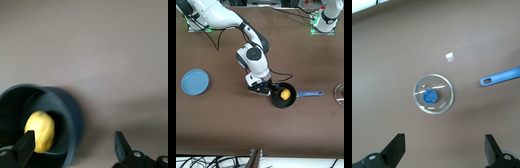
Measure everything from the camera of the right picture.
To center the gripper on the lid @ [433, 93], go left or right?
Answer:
left
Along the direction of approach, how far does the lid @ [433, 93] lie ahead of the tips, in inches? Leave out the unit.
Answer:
14.5
